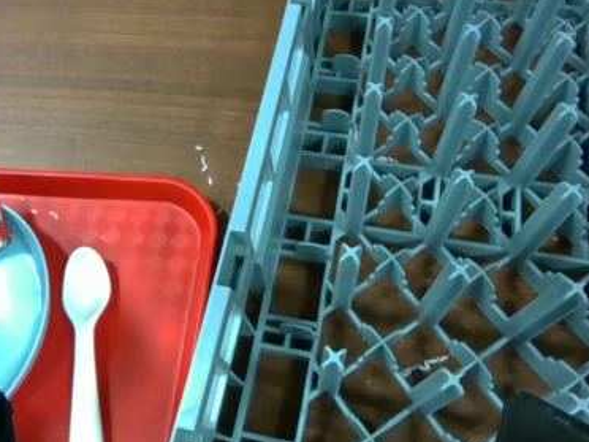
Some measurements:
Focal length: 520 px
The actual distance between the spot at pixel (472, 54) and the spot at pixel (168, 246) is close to 9.3 inches.
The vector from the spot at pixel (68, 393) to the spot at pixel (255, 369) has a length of 4.8 inches.
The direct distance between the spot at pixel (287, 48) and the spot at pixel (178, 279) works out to 6.6 inches.
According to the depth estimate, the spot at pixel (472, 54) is 13.0 inches from the camera.
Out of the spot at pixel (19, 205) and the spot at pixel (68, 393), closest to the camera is the spot at pixel (68, 393).
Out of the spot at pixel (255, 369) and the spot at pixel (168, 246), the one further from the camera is the spot at pixel (168, 246).
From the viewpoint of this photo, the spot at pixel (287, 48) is 12.2 inches away.
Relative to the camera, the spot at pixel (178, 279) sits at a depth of 13.8 inches.
